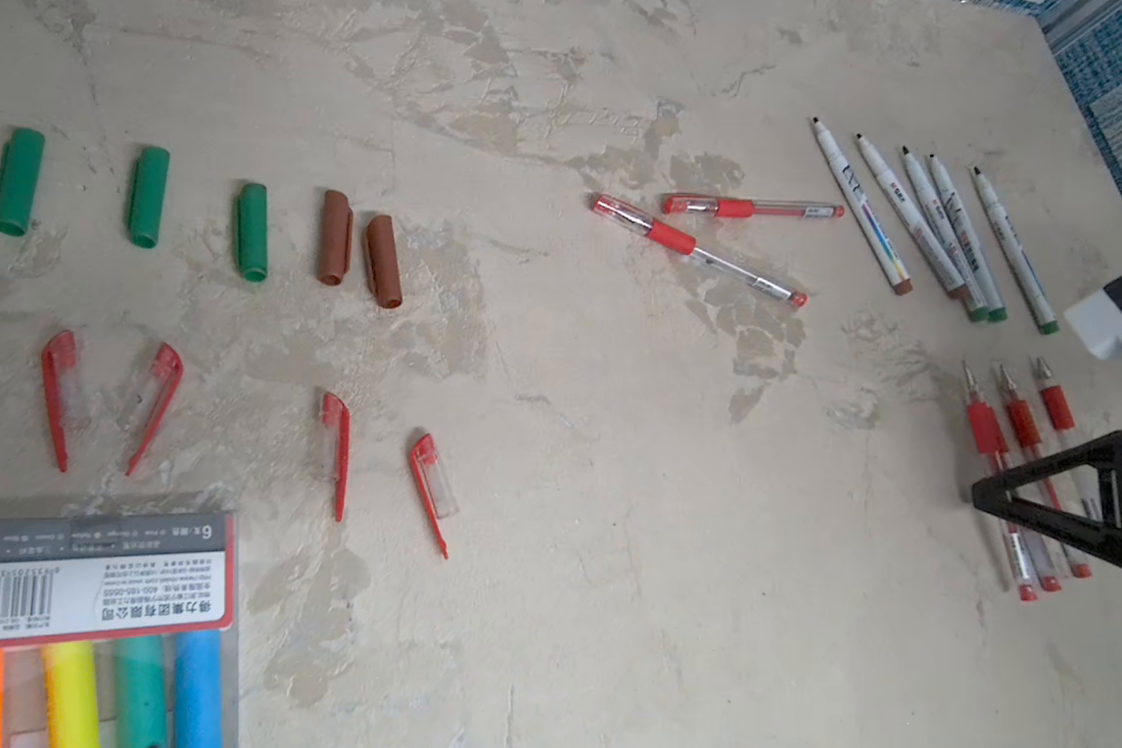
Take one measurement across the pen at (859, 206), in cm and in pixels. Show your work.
Real size ≈ 13.2 cm
Edges: (812, 119), (906, 292)
Apparent size = √((906 − 812)² + (292 − 119)²) = 197 px
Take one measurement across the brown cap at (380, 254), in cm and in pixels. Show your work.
Real size ≈ 4.3 cm
Edges: (376, 217), (388, 308)
Apparent size = √((388 − 376)² + (308 − 217)²) = 92 px
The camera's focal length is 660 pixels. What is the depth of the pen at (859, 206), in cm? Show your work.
Distance = focal length × real size / apparent size = 660 × 13.2 / 197 = 44.2 cm
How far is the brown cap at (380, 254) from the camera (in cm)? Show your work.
Distance = focal length × real size / apparent size = 660 × 4.3 / 92 = 30.8 cm
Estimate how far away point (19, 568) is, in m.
0.216
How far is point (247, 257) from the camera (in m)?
0.287
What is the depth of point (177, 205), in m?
0.291
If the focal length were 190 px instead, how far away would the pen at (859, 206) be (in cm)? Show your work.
Distance = focal length × real size / apparent size = 190 × 13.2 / 197 = 12.7 cm
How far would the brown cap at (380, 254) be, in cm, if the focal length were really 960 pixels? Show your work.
Distance = focal length × real size / apparent size = 960 × 4.3 / 92 = 44.9 cm
